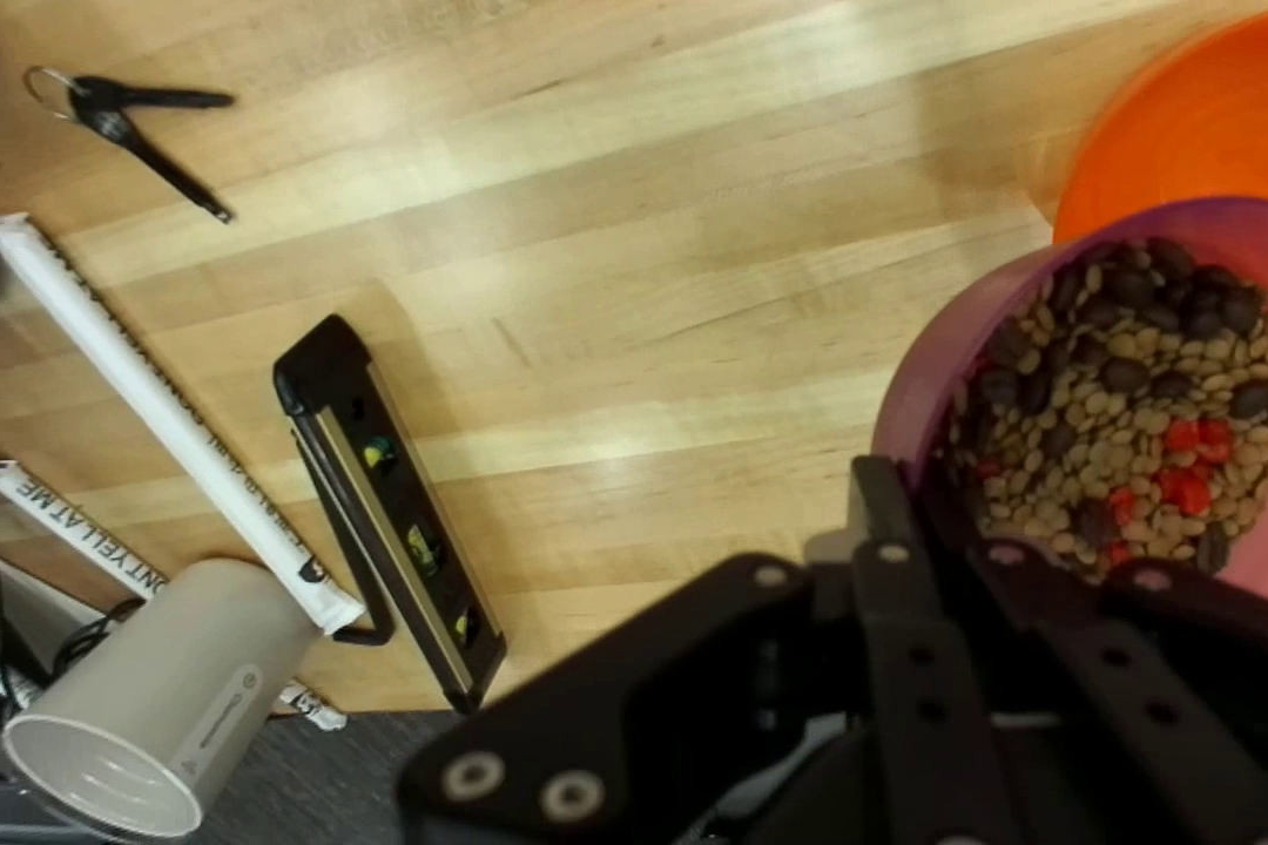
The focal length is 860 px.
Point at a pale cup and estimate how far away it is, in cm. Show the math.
Location: (194, 670)
Edges: (111, 633), (233, 769)
Span in the image = √((233 - 111)² + (769 - 633)²) = 183 px
True span ≈ 9.4 cm
Distance = focal length × true span / span in the image = 860 × 9.4 / 183 = 44.2 cm
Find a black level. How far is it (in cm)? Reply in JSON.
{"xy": [400, 515], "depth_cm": 40.7}
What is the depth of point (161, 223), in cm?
36.8
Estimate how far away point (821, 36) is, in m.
0.273
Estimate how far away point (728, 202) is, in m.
0.312
